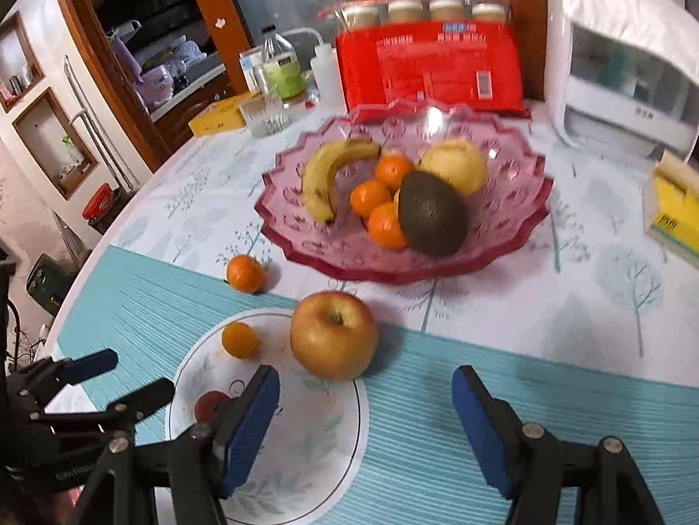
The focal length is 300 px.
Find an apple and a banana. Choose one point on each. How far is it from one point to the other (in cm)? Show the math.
Apple: at (332, 327), depth ≈ 19.2 cm
Banana: at (332, 155), depth ≈ 29.4 cm
Gap across the image ≈ 16.5 cm
Depth gap = 29.4 - 19.2 = 10.2 cm
Total distance = √(gap across the image² + depth gap²) = √(16.5² + 10.2²) = 19.4 cm
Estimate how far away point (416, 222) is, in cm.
21.8
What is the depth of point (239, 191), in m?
0.405
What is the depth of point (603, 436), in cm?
15.9
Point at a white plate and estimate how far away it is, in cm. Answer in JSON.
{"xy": [308, 463], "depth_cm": 20.0}
